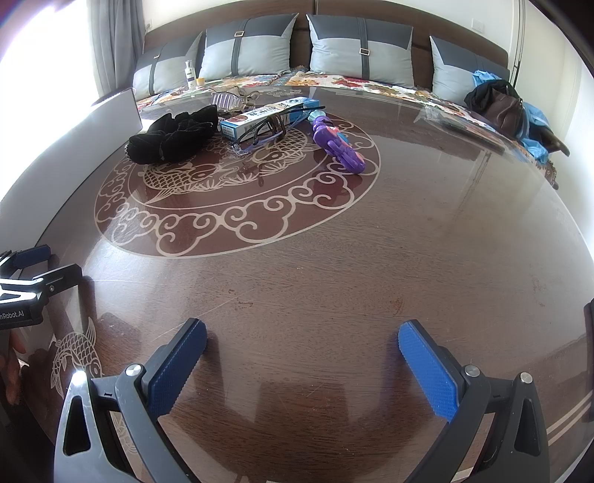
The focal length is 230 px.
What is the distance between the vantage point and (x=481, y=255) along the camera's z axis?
0.142 m

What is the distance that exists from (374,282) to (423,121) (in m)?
0.367

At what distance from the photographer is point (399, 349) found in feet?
0.349

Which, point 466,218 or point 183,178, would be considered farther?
point 183,178

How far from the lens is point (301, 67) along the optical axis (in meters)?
0.931

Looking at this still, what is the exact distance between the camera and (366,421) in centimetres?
8.5

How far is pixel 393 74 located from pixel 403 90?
0.150 meters

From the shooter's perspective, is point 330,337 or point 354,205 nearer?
point 330,337

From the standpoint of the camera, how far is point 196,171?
0.207 meters

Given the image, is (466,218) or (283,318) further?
(466,218)

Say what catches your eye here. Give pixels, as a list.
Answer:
- dark bag (499,104)

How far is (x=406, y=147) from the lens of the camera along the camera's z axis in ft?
0.791

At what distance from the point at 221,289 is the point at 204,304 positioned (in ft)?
0.046

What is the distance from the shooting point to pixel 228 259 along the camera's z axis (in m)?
0.142

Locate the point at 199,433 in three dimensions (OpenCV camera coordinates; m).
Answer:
(-0.050, 0.088, 0.079)

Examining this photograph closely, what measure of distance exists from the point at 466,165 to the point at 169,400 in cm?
36.6

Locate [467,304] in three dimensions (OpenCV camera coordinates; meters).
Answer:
(0.111, 0.032, 0.119)

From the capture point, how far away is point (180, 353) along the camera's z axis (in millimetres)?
82
